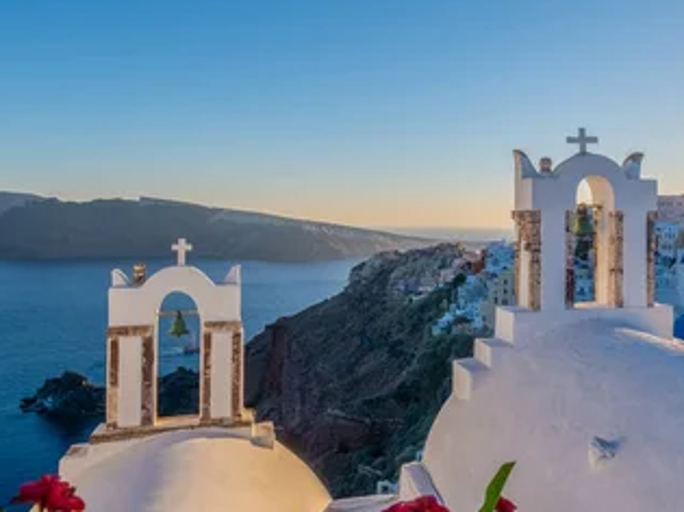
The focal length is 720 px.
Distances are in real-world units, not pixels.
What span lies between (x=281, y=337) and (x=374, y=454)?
24.0m

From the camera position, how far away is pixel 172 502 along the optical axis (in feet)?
17.0

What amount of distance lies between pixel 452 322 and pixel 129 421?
99.0ft

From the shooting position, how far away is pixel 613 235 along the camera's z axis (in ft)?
19.8

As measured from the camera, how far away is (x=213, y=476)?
19.1 ft

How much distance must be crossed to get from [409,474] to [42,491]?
5248mm

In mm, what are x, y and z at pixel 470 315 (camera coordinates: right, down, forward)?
(6506, 3034, 35914)

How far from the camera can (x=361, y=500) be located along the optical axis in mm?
6652

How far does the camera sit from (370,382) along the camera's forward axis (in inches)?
1596

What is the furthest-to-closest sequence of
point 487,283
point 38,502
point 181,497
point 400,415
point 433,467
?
point 487,283
point 400,415
point 433,467
point 181,497
point 38,502

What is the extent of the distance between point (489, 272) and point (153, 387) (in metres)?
34.0

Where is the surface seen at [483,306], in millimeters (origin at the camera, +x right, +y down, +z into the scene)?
(6562, 2375, 32857)

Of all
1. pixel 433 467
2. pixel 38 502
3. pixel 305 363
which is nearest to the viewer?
pixel 38 502

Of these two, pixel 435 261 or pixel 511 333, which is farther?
pixel 435 261

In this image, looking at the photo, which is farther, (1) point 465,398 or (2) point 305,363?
(2) point 305,363

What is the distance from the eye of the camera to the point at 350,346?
48.3 metres

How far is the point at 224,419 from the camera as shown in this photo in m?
7.24

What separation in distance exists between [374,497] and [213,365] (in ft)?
6.68

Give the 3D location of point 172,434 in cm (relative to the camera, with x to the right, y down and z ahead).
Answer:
(-153, 166, 680)

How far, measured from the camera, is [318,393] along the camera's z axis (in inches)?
1705

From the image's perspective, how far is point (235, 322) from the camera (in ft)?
23.9

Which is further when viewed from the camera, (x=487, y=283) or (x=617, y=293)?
(x=487, y=283)

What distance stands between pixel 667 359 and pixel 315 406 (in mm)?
37845
